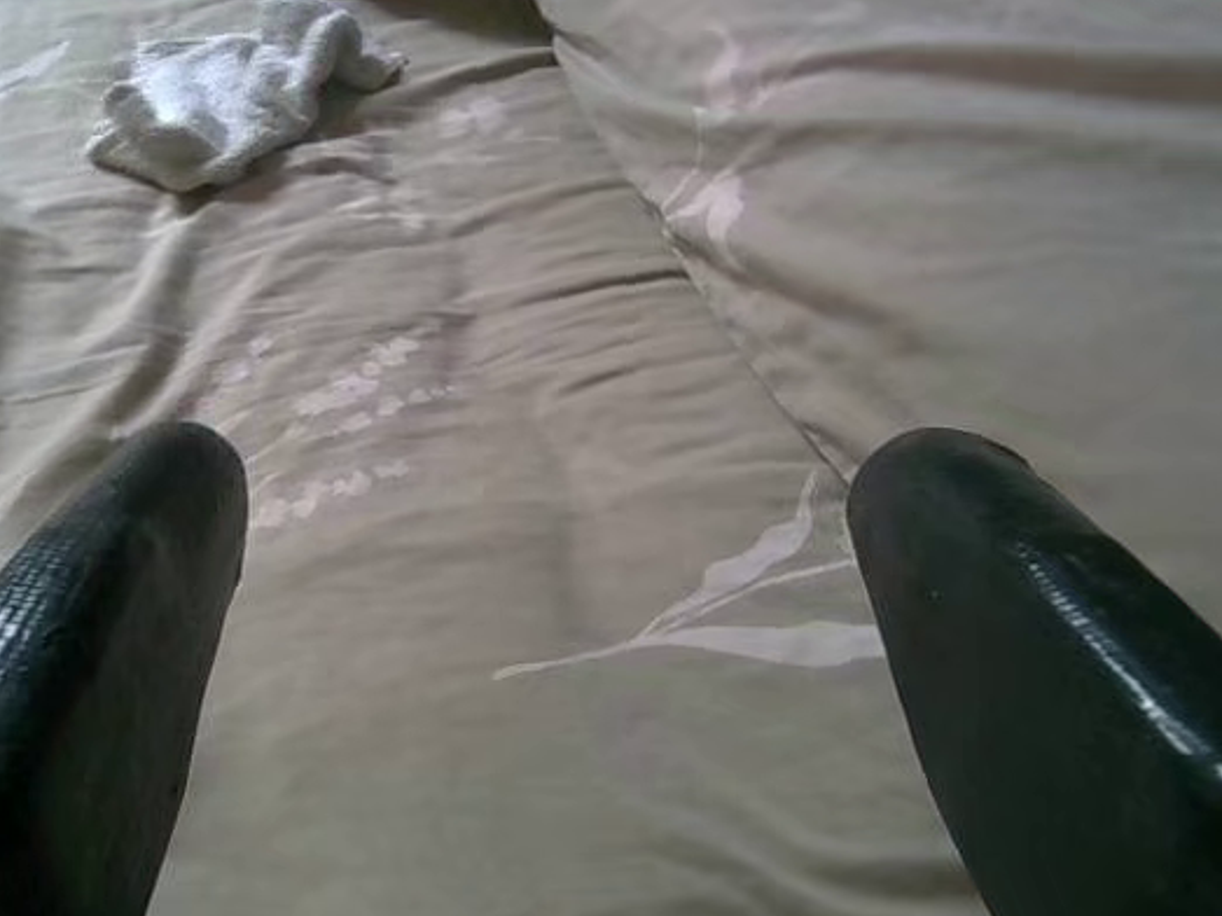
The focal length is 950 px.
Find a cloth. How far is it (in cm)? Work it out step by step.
Position in the image: (218, 87)
Endpoints: (101, 168), (348, 12)
Size in the image = √((348 - 101)² + (168 - 12)²) = 292 px
Physical size ≈ 18.1 cm
Depth = focal length × physical size / size in the image = 950 × 18.1 / 292 = 58.9 cm
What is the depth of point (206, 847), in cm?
28.3
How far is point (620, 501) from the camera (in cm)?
37.6
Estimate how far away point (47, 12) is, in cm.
68.3
